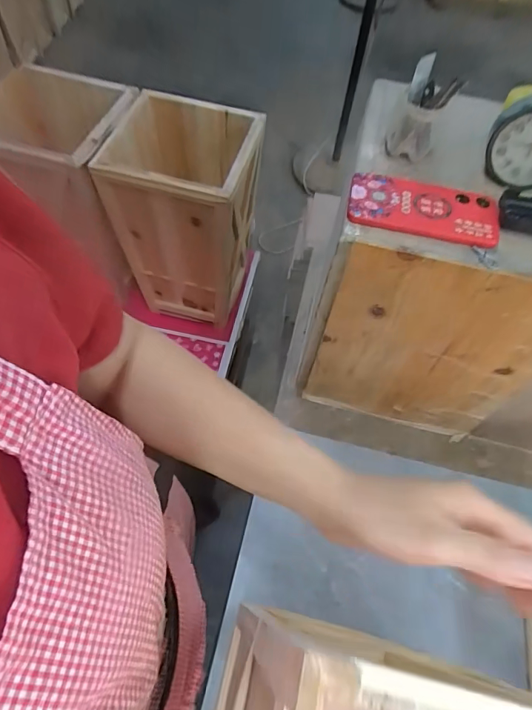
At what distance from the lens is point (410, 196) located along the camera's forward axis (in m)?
0.49

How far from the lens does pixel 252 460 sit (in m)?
0.32

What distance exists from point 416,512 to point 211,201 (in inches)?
24.53

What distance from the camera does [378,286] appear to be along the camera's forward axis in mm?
495

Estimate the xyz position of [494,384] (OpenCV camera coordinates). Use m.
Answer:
(0.314, 0.040, 0.604)

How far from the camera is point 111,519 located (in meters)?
0.21

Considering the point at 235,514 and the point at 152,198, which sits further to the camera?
the point at 235,514

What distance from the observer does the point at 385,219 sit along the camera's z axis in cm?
48.6

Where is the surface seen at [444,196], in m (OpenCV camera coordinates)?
(0.203, -0.180, 0.500)

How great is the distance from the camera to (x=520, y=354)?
545mm

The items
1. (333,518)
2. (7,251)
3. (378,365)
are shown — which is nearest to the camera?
(7,251)

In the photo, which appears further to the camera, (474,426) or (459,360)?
(474,426)

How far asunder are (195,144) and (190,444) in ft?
2.31

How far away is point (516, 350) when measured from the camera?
0.54m

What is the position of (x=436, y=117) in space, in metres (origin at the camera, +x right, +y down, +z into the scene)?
(0.197, -0.273, 0.507)

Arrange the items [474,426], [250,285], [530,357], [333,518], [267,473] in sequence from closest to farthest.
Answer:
[333,518] → [267,473] → [530,357] → [474,426] → [250,285]

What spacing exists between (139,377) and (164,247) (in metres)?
0.61

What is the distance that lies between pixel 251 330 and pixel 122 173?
2.803 ft

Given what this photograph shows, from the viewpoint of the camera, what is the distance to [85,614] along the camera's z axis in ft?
0.61

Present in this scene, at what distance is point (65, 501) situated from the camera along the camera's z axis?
0.20m

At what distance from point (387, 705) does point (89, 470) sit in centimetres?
18.4

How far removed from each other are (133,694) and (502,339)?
50.4 centimetres

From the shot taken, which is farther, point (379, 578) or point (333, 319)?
point (379, 578)
